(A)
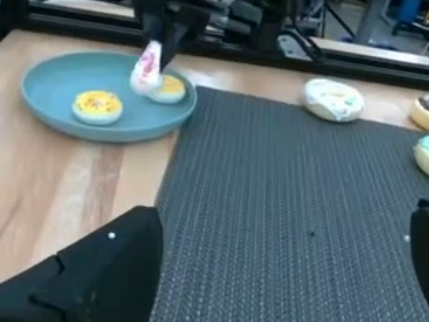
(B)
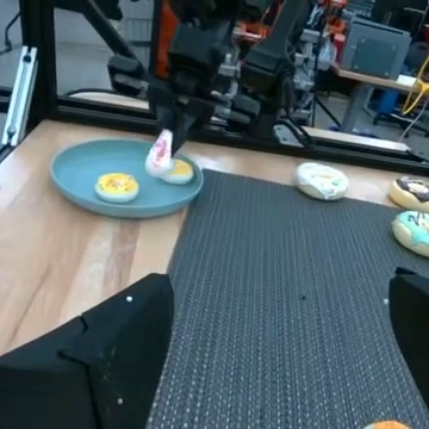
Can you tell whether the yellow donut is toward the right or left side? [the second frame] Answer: left
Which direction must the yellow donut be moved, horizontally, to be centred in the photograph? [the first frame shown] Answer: right
